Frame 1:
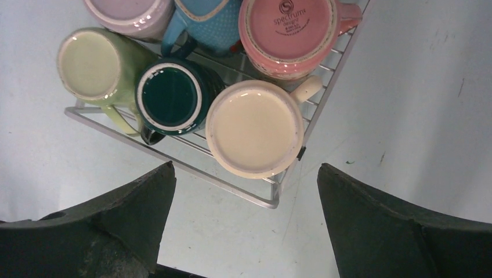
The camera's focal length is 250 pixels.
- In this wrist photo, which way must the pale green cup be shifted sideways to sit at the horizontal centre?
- Right
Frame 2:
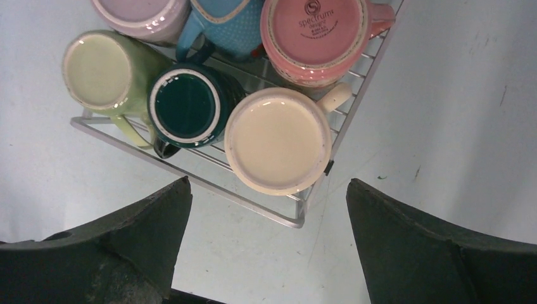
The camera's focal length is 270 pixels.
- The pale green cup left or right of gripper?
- Left
